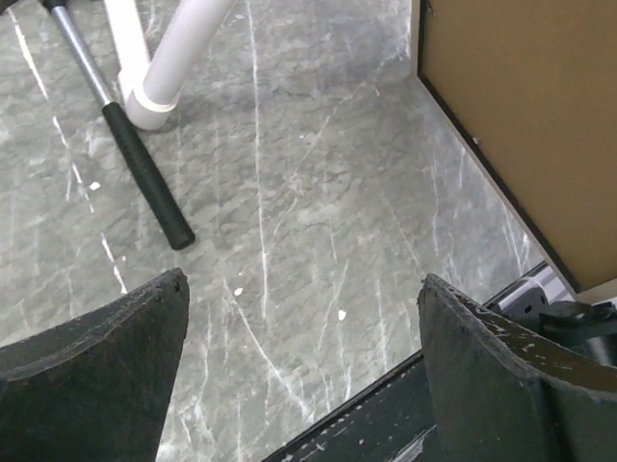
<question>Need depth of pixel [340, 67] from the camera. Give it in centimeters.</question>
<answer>52.7 cm.</answer>
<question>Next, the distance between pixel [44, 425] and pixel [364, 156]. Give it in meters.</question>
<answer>0.467 m.</answer>
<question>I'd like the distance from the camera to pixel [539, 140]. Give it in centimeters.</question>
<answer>40.4 cm.</answer>
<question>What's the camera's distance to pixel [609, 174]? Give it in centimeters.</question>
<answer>35.2 cm.</answer>
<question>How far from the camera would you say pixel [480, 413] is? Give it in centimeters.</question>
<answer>8.9 cm.</answer>
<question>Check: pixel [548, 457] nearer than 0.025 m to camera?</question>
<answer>No.</answer>
